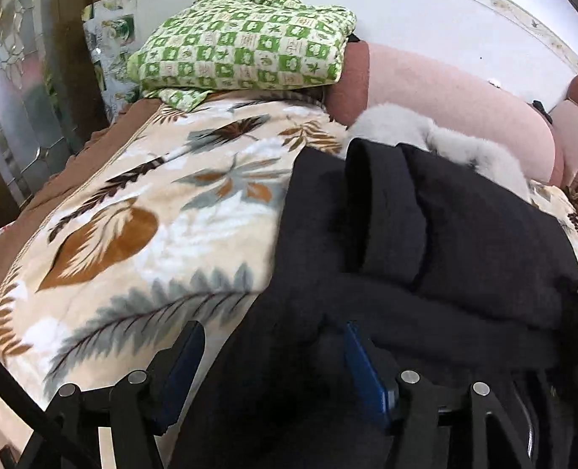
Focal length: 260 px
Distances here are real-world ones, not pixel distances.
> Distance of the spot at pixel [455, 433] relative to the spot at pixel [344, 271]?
127 millimetres.
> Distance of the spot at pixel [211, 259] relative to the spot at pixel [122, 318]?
100 millimetres.
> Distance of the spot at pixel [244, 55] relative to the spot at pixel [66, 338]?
555 millimetres.
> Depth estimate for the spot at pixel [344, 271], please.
172 millimetres.
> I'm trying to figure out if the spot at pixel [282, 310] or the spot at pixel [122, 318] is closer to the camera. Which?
The spot at pixel [282, 310].
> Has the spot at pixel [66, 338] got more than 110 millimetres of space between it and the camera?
Yes.
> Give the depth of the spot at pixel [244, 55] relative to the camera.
437 millimetres.
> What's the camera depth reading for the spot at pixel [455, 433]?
51 millimetres.
